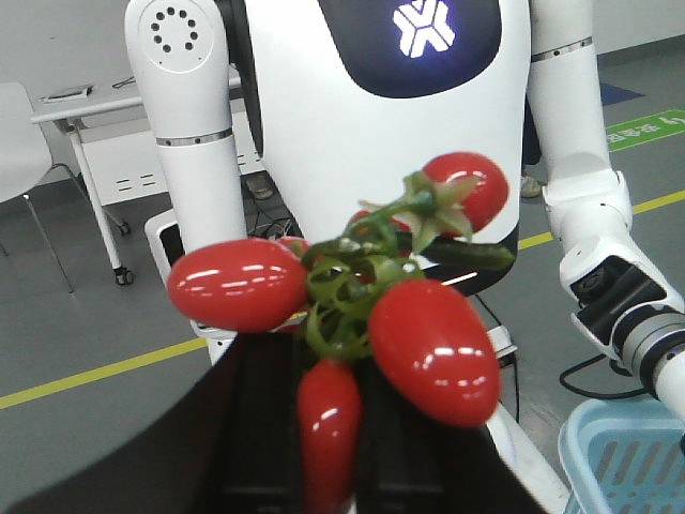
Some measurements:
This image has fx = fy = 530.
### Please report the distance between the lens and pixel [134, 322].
About 214.4 centimeters.

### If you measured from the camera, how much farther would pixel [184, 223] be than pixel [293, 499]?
About 51.6 centimeters.

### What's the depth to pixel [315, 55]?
About 48.2 centimeters.

